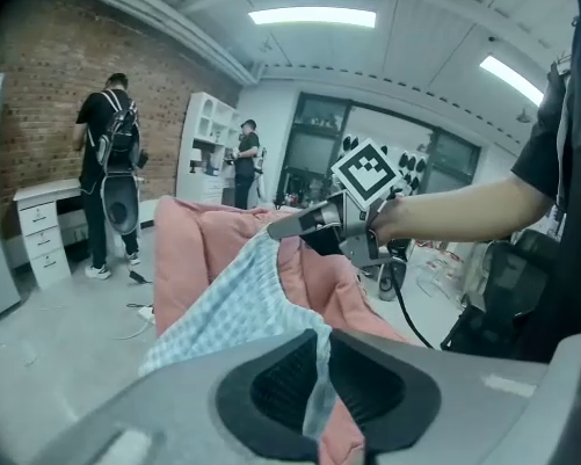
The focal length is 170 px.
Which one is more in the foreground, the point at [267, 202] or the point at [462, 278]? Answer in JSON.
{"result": "point at [462, 278]"}
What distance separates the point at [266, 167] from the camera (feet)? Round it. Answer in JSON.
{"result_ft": 10}
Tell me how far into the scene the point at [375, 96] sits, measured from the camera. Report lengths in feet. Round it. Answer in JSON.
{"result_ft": 7}
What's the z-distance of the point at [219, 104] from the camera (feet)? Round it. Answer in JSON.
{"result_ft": 8}
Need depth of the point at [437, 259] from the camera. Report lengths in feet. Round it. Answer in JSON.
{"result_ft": 7}
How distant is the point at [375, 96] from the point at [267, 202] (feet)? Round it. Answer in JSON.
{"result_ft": 9}
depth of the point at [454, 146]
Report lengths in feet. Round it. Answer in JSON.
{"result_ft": 7}
